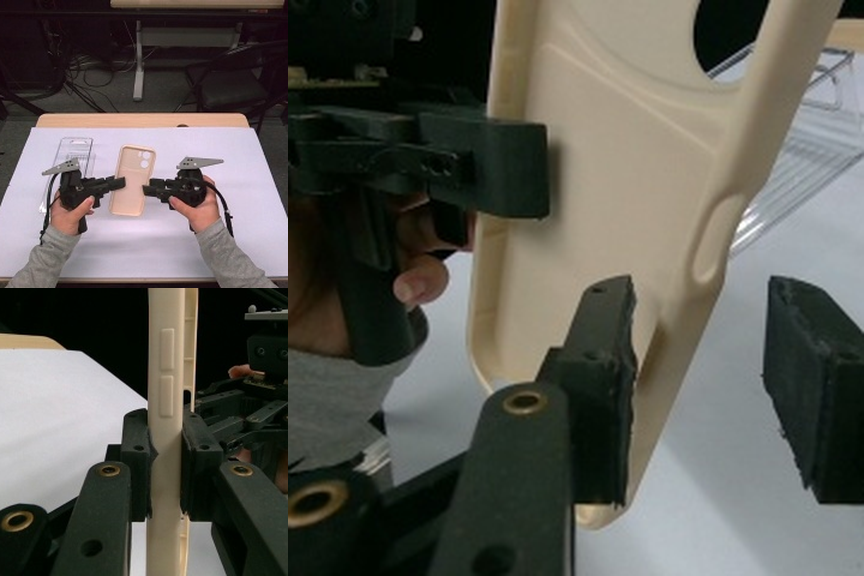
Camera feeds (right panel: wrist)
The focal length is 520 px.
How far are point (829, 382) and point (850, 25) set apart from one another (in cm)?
59.5

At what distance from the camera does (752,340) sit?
27.5cm

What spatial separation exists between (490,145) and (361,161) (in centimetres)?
4.4

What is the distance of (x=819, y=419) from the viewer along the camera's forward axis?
0.069 metres

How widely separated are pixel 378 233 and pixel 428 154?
4.7cm

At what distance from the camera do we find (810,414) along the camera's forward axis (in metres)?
0.072

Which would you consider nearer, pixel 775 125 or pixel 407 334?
pixel 775 125

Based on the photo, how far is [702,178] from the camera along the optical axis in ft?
0.309

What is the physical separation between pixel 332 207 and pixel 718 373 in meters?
0.191

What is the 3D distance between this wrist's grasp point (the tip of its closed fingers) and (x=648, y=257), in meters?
0.018

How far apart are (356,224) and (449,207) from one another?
0.104 feet

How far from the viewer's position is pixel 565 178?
0.133 m

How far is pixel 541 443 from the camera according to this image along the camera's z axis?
0.059 metres

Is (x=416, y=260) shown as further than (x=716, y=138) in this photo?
Yes

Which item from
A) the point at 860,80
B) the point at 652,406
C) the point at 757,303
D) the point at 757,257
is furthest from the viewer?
the point at 860,80

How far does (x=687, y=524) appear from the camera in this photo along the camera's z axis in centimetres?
22.3

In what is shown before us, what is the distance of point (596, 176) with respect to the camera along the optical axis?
4.79 inches

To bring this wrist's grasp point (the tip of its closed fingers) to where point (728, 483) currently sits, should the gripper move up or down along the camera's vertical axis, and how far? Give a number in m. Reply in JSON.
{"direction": "down", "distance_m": 0.080}

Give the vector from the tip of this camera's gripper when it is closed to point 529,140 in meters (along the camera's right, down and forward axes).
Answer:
(-0.037, -0.043, 0.017)

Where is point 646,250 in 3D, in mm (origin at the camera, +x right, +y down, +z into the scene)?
(16, -8, 112)

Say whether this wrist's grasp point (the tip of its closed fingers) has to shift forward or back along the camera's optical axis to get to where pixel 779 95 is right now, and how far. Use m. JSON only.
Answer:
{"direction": "back", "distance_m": 0.037}

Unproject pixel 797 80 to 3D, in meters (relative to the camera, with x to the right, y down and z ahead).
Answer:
(0.032, -0.030, 0.071)

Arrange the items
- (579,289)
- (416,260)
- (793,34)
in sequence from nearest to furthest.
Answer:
(793,34) → (579,289) → (416,260)

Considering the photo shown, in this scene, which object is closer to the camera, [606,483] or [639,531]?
[606,483]

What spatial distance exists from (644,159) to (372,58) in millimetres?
145

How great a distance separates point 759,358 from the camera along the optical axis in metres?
0.264

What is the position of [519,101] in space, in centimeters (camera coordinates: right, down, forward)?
(-1.4, -4.8, 13.9)
